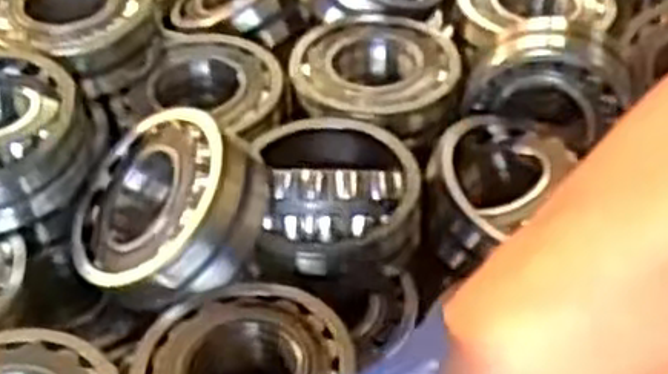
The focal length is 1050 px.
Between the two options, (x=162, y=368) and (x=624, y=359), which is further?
(x=162, y=368)

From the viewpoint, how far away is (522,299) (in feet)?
1.158

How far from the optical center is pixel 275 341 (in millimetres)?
564

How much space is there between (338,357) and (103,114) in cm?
27.0

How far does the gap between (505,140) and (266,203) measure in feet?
0.622

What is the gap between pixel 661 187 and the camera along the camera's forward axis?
1.129ft

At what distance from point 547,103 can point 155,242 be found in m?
0.323

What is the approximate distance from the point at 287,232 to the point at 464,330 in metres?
0.259

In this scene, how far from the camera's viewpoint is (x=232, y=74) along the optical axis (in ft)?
2.439

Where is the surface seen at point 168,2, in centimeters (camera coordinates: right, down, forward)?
(-14.7, -16.4, 93.3)

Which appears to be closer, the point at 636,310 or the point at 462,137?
the point at 636,310

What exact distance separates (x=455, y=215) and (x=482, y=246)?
26 millimetres

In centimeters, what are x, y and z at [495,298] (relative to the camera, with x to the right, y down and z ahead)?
(5.5, 3.8, 35.8)

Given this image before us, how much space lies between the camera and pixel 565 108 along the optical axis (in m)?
0.769

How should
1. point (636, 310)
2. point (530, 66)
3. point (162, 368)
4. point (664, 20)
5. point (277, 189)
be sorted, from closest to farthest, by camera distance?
point (636, 310) < point (162, 368) < point (277, 189) < point (530, 66) < point (664, 20)

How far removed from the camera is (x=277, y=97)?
696 millimetres

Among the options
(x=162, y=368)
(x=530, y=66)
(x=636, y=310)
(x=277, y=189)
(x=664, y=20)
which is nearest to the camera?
(x=636, y=310)

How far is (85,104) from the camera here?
2.306 feet

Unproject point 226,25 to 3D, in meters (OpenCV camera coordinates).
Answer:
(-0.087, -0.131, 0.852)

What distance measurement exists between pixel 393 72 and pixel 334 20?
0.235 ft

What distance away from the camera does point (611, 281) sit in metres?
0.347

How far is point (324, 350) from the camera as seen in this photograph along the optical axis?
0.547 m

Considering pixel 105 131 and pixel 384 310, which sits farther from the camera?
pixel 105 131
